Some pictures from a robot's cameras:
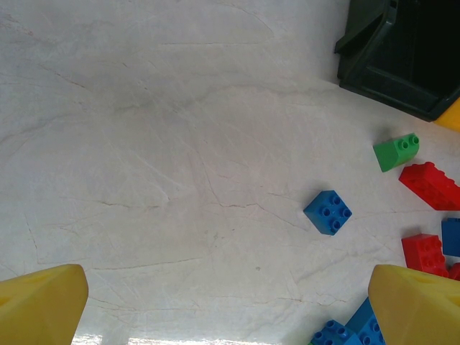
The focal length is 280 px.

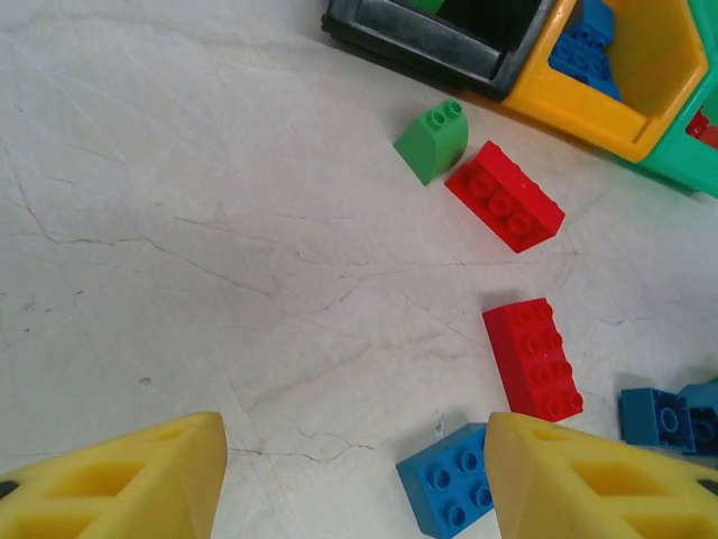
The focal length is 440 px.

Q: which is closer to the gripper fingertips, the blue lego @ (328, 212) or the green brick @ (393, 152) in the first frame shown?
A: The blue lego.
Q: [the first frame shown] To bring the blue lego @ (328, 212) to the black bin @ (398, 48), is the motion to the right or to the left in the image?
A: Right.
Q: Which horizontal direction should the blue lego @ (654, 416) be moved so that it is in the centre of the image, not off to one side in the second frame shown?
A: Left.
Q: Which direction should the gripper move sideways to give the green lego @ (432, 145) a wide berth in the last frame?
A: Left.
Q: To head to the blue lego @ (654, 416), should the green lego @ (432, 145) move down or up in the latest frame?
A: Down.
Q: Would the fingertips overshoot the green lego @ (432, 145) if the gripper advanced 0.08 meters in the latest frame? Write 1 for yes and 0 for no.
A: 0
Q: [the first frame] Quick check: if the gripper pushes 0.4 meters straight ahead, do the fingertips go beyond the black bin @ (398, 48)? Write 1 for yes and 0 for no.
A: 1
